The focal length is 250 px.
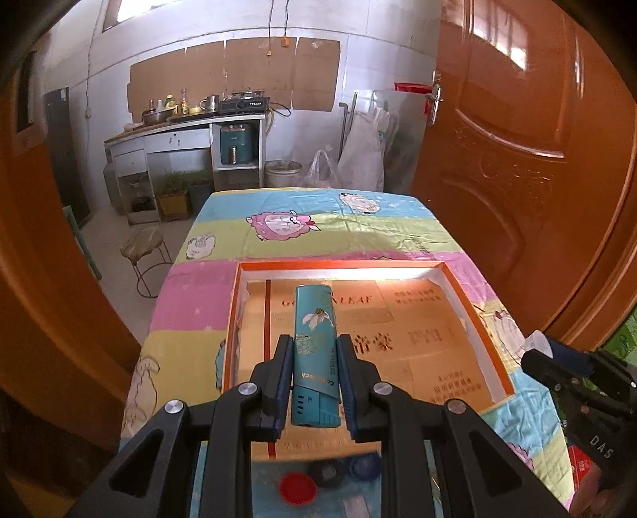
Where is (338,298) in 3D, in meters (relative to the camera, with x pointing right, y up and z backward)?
(0.028, -0.025, -0.308)

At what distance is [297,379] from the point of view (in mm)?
103

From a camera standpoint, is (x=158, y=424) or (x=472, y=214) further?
(x=472, y=214)

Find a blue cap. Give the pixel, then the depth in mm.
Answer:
(364, 466), 161 mm

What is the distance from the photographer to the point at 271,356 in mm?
235

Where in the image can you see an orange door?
[518, 159]

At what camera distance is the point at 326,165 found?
3.941 feet

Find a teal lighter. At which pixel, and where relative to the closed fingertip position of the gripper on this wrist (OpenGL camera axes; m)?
(314, 342), offset (-0.001, 0.005, 0.018)

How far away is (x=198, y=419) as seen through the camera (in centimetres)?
6.2

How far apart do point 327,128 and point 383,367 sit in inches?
77.53

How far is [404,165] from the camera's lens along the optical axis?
4.524 ft

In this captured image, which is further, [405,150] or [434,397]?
[405,150]

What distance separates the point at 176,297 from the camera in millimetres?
286

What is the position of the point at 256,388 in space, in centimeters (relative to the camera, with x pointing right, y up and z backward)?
(-2.0, -3.7, -7.5)

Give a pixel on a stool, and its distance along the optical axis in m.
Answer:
(143, 247), 0.948 m

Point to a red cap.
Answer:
(297, 489)

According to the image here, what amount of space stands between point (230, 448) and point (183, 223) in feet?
6.136

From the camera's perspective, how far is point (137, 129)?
1.088 meters

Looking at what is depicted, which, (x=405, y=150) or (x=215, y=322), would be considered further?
(x=405, y=150)

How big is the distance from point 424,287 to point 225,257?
0.304m

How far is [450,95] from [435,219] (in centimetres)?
59.0

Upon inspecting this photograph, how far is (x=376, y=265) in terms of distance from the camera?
1.081 ft

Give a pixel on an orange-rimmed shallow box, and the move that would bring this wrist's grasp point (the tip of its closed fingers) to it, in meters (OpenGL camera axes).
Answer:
(424,332), offset (0.133, -0.031, -0.143)
